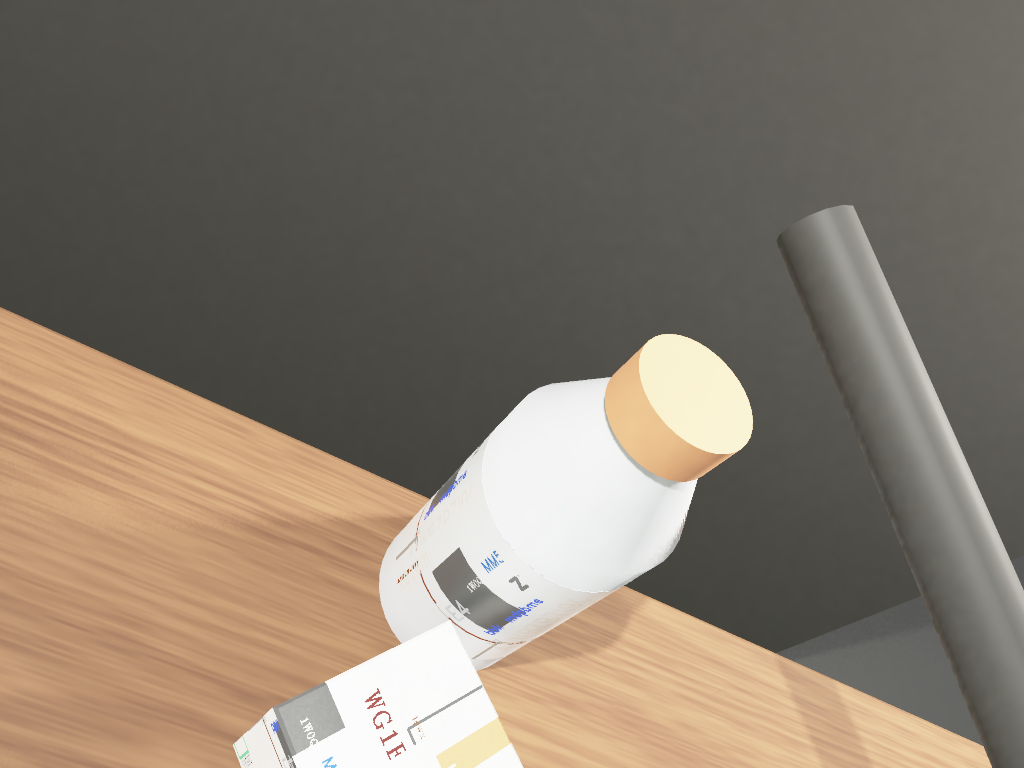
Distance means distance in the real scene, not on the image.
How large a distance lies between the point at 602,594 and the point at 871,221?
16.27 inches

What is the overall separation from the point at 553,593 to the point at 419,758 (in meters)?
0.05

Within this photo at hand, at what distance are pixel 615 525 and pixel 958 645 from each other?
90 mm

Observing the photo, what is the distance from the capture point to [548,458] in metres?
0.17

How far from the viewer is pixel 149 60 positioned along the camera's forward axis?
0.52m

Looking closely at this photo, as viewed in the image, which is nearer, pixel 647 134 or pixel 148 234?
pixel 647 134

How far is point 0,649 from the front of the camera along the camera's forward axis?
19.0 cm

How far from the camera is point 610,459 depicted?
0.17 m

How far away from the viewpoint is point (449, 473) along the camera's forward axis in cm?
81.6

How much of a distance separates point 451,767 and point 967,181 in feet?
1.54

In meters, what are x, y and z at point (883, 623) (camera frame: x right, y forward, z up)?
(0.641, 1.338, -0.413)

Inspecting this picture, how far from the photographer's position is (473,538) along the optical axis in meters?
0.19

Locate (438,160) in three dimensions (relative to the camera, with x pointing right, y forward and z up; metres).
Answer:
(-0.051, 0.535, 0.154)

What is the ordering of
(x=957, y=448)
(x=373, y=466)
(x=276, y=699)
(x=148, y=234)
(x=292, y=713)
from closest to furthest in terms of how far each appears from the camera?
1. (x=292, y=713)
2. (x=957, y=448)
3. (x=276, y=699)
4. (x=148, y=234)
5. (x=373, y=466)

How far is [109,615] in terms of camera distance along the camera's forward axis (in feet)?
0.67

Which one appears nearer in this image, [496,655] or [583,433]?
[583,433]

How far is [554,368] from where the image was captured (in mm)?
668
